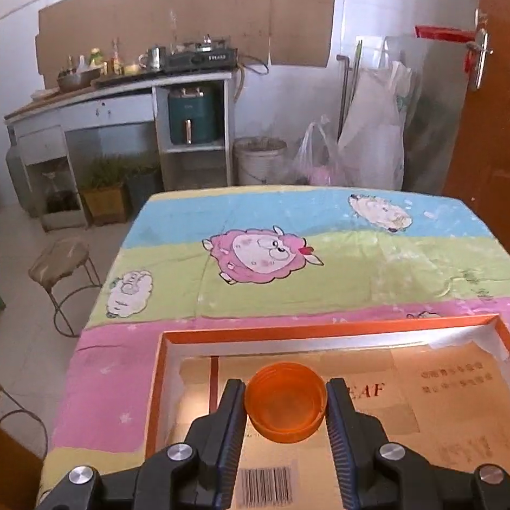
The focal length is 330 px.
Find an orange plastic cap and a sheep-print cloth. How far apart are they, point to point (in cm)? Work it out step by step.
Orange plastic cap: pixel (285, 403), depth ≈ 11.6 cm
Sheep-print cloth: pixel (290, 248), depth ≈ 38.3 cm
Gap across the image ≈ 9.9 cm
Depth gap = 38.3 - 11.6 = 26.7 cm
Straight-line distance = √(gap across the image² + depth gap²) = √(9.9² + 26.7²) = 28.5 cm
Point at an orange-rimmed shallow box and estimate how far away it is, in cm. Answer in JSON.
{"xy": [328, 327], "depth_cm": 25.6}
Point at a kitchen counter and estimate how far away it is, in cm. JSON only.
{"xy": [117, 98], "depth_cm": 112.2}
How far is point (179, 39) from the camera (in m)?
1.340
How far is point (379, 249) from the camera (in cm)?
38.7
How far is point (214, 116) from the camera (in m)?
1.365
